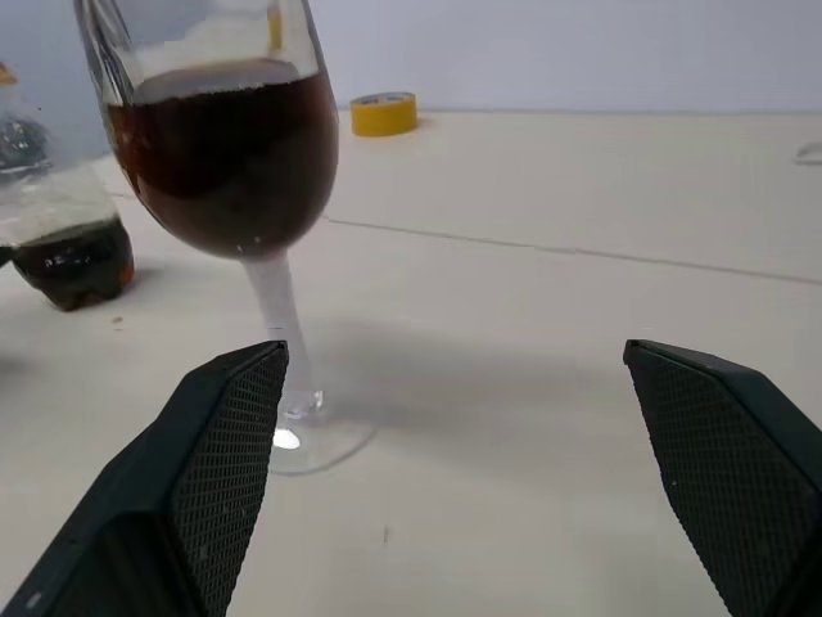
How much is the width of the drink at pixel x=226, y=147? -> Best guess: 6.6 centimetres.
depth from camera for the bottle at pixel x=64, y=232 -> The camera is 33.1 centimetres from the bottle at pixel x=64, y=232.
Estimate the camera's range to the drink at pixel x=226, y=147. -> Roughly 14.6 centimetres.
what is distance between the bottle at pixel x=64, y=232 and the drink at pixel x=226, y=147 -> I'd say 25.4 centimetres.
